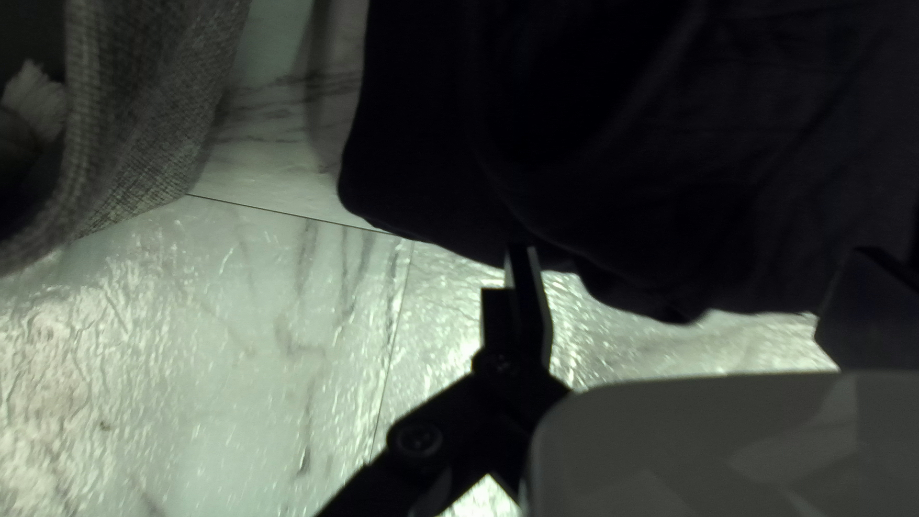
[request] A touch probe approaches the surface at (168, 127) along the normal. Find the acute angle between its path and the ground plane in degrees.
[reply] 48
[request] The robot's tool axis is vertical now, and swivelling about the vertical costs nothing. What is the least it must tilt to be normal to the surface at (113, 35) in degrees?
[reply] 83
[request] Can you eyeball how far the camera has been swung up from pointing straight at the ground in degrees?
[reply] 19
